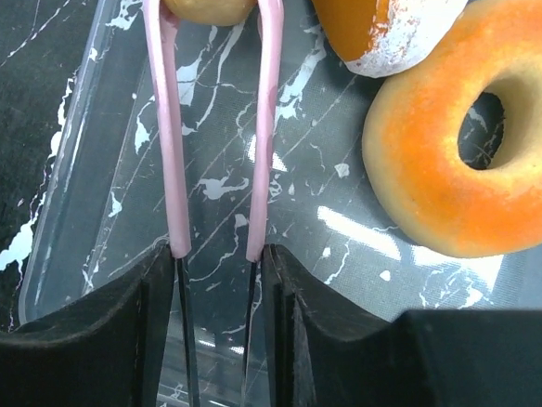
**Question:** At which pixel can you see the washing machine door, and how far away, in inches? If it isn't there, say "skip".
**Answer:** skip

